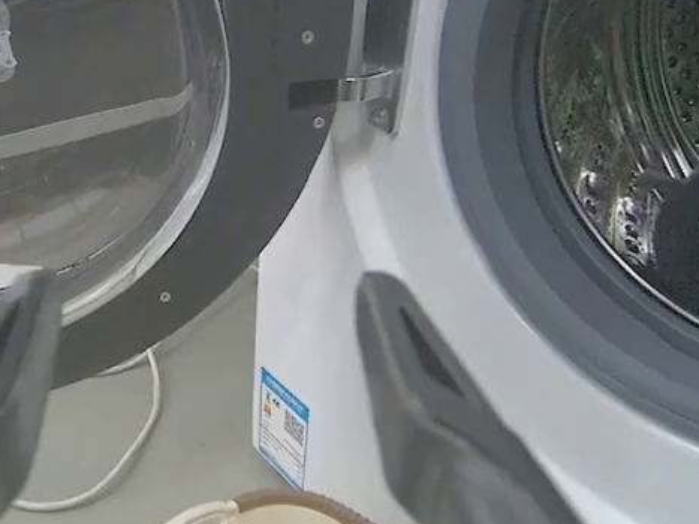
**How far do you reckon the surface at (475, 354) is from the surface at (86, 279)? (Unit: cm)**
26.0

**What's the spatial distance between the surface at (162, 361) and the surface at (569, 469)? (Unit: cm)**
54.9

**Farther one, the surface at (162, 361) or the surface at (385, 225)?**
surface at (162, 361)

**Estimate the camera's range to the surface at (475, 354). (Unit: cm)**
50.5

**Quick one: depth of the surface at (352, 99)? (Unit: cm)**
47.2

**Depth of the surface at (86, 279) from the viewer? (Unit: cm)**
37.3

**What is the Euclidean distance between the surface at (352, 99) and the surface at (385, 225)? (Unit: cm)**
10.0

